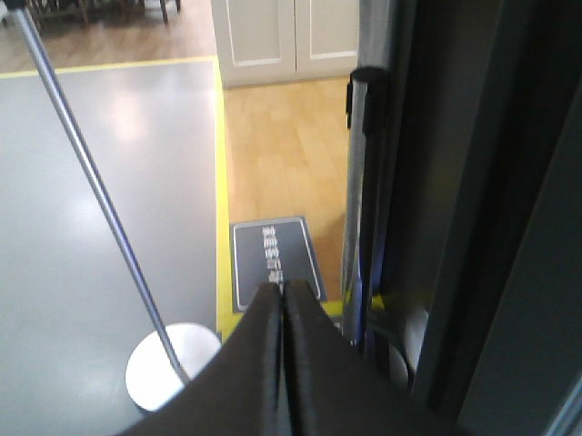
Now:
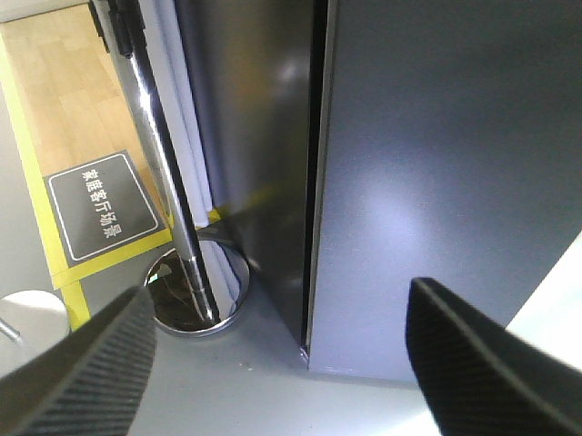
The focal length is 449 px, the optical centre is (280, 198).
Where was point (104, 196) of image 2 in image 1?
[276, 254]
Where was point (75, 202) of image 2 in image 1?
[251, 253]
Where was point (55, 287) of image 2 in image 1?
[218, 328]
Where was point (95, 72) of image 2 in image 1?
[292, 142]
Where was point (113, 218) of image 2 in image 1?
[280, 277]
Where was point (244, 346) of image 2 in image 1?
out of view
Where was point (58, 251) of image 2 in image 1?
[227, 294]
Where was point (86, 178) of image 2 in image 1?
[265, 234]
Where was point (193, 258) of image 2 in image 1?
[356, 339]
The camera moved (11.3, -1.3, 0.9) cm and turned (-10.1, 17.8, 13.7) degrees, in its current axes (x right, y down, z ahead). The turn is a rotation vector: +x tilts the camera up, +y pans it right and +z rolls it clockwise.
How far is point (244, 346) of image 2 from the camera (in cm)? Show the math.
Same point in image 1: out of view, so can't triangulate
Depth ≈ 120.1 cm
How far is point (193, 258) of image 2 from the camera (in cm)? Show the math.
Same point in image 1: (356, 339)
Lens distortion: small
Corrected for the turn = (356, 339) rotated by (10.1, -17.8, -13.7) degrees = (237, 250)
Parallax in x = 237 - 193 = 44 px
Pixels from centre = 237 - 280 = -43 px
Depth = (focal length * move right - pixels from centre * move ahead) / parallax = (449 * 11.3 - (-43) * 0.9) / 44 = (5073.7 - (-38.7)) / 44 = 5112.4 / 44 = 116.2 cm
